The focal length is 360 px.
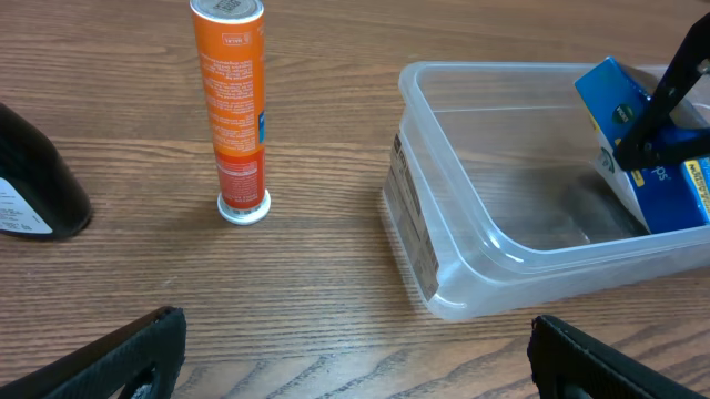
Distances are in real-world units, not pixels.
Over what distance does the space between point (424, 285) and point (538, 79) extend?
16.4cm

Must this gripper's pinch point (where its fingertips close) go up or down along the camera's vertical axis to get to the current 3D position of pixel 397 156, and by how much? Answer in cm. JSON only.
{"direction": "up", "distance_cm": 6.1}

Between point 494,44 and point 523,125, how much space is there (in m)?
0.214

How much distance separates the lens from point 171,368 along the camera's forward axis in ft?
0.292

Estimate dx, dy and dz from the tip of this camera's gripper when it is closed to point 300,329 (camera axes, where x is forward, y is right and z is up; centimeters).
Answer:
(10.7, -3.1, -3.9)

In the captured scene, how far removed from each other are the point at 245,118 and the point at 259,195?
0.067 meters

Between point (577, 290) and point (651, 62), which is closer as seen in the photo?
point (577, 290)

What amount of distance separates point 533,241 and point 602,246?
11.4cm

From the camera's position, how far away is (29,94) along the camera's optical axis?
26.8cm

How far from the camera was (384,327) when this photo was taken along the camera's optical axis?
0.695 ft

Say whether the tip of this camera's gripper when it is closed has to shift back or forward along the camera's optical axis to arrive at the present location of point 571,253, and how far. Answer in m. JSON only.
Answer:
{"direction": "forward", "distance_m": 0.059}

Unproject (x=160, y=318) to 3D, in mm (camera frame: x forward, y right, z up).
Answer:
(85, -46, -28)

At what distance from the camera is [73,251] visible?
0.672 ft

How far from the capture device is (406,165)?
0.211 meters

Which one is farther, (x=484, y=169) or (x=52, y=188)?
(x=484, y=169)

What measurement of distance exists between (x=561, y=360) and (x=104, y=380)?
0.310 feet

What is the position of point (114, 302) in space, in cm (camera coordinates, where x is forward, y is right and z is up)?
(19.3, -13.1, -5.5)

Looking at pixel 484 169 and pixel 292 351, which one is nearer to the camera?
pixel 292 351

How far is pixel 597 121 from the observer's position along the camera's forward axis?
0.808ft

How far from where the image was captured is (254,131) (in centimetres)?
18.0

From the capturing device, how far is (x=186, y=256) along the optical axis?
21.6 cm

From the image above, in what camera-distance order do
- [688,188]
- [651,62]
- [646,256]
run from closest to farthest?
[646,256] < [688,188] < [651,62]

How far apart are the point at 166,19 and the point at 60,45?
3.78 inches

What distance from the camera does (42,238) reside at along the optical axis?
8.09 inches

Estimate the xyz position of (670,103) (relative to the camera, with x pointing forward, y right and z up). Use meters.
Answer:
(0.190, 0.168, 0.052)

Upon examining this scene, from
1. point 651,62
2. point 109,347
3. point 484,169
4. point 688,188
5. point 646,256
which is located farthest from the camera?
point 651,62

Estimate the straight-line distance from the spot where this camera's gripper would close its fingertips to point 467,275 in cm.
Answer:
9.9
